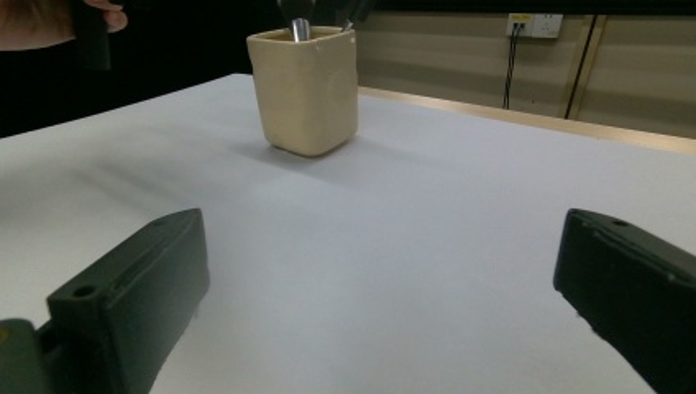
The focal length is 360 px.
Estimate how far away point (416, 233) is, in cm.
24.6
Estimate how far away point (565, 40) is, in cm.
121.6
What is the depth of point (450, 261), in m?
0.221
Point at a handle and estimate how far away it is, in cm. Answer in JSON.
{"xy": [91, 28], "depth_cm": 29.6}
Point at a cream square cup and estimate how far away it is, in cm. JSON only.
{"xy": [306, 71], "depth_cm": 30.2}
